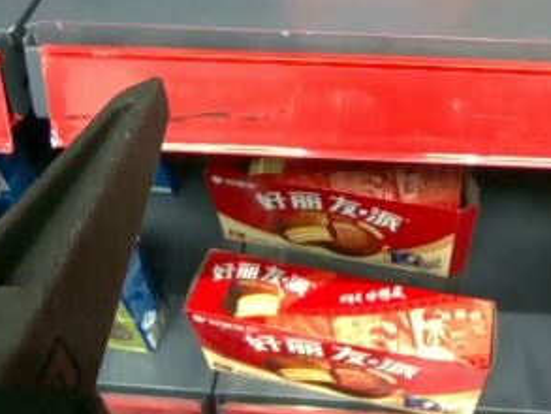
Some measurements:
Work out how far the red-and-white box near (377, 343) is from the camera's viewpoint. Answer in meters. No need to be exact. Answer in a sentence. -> The range from the camera to the red-and-white box near (377, 343) is 0.48 m.
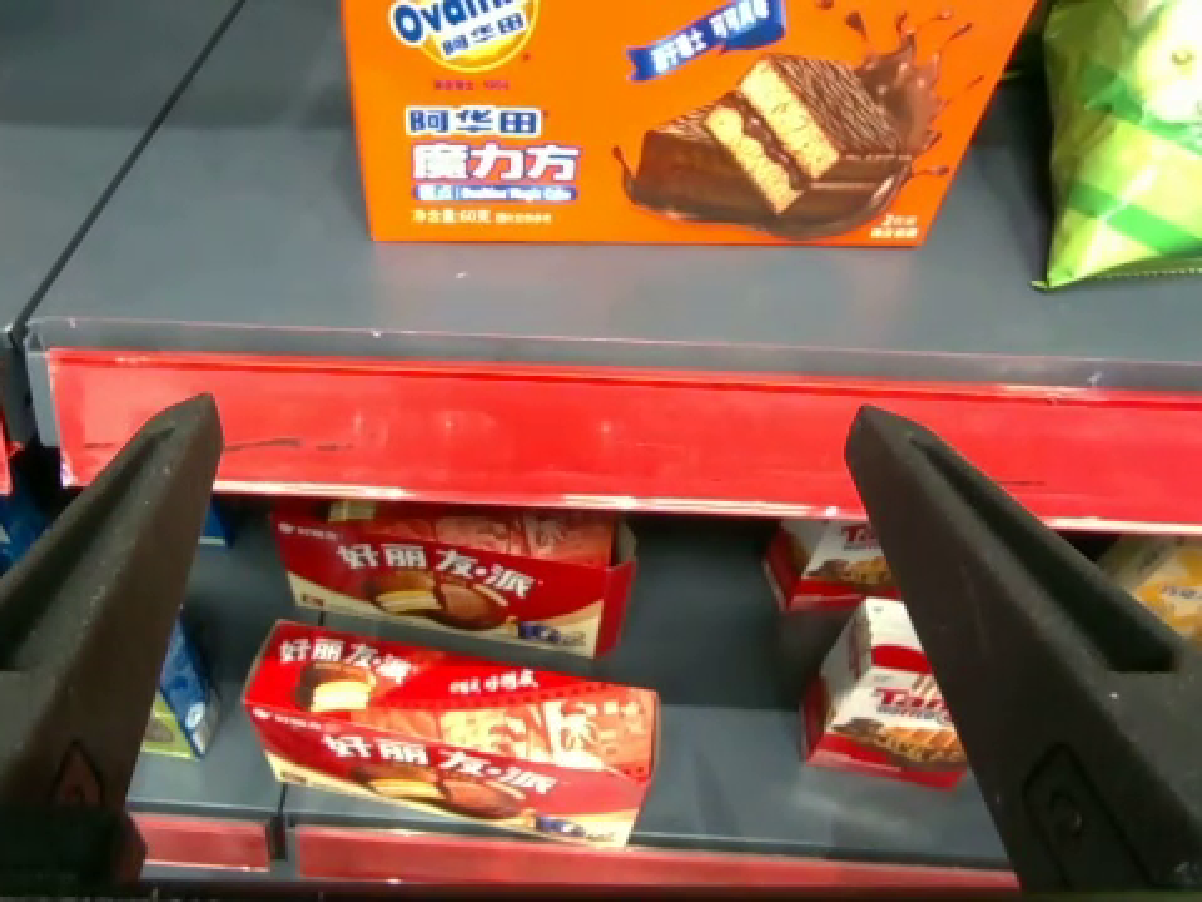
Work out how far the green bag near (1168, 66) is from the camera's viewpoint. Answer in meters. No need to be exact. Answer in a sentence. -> The range from the camera to the green bag near (1168, 66) is 0.23 m.
